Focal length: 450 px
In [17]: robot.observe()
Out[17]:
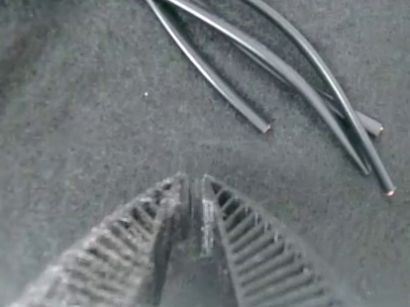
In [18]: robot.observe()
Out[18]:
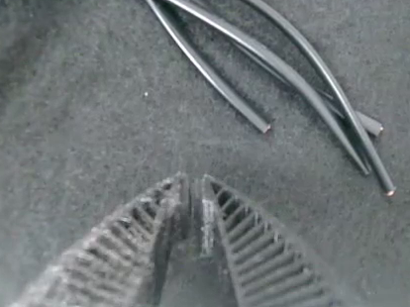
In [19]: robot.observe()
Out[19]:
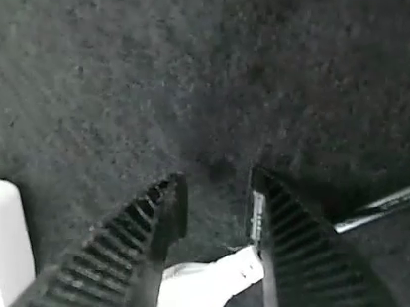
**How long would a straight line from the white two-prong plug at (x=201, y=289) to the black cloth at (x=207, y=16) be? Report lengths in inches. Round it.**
3 inches

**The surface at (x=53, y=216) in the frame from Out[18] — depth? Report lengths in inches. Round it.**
5 inches

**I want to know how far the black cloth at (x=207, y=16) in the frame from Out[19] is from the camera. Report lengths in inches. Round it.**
4 inches

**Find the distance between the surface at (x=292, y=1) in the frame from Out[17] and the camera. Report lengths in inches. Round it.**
5 inches

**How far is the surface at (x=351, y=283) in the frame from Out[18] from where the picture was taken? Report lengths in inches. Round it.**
5 inches

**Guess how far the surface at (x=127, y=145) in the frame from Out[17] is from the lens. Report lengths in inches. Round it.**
5 inches

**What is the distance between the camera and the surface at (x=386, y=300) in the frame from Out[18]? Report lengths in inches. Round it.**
5 inches

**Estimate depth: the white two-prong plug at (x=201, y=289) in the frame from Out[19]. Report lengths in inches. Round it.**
5 inches

